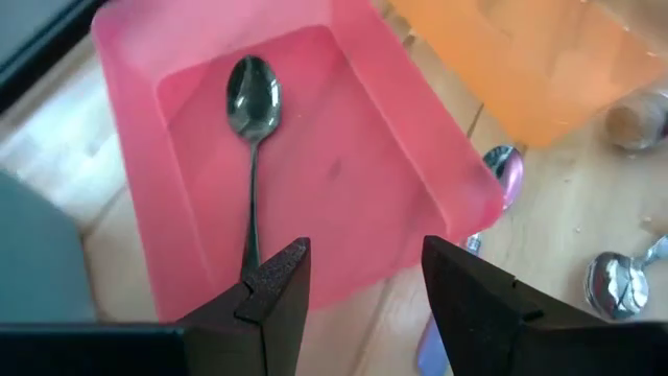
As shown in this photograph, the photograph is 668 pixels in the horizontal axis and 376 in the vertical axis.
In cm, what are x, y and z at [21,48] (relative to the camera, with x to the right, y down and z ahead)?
(-27.6, -12.4, 29.3)

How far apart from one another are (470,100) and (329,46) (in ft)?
0.440

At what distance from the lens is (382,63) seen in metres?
0.255

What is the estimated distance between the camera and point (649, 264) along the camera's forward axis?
0.229 metres

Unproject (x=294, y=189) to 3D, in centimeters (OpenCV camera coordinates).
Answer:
(-3.2, -0.1, 25.6)

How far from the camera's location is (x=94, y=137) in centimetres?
27.6

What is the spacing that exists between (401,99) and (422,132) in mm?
30

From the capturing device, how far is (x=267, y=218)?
0.247 meters

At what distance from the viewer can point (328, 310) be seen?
22.2 cm

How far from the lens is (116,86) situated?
24.0 centimetres

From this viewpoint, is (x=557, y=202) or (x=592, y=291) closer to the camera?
(x=592, y=291)

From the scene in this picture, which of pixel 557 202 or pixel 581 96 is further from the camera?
pixel 581 96

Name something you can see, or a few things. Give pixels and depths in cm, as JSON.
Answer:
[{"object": "pink bin", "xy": [418, 146], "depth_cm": 26.7}, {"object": "spoon", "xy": [255, 99], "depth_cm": 26.1}]

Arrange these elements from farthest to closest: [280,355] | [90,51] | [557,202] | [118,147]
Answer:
[90,51] → [118,147] → [557,202] → [280,355]

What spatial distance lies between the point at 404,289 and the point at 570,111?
207 millimetres

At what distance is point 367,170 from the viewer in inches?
10.26

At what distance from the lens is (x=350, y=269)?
0.232m

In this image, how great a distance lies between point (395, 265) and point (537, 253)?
0.100m
